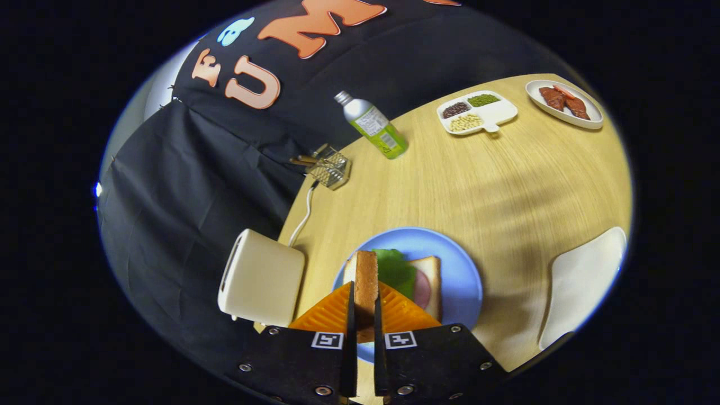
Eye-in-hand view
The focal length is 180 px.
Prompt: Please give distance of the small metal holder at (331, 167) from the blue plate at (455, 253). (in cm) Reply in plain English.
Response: approx 38.6cm

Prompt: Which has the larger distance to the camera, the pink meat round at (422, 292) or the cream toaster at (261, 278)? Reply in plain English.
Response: The cream toaster is more distant.

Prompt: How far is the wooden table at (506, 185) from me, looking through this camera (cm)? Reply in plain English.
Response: Close to 18.2cm.

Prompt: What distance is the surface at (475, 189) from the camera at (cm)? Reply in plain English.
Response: Somewhere near 21.5cm.

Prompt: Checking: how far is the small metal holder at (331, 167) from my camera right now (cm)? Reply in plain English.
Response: 46.1cm from the camera.

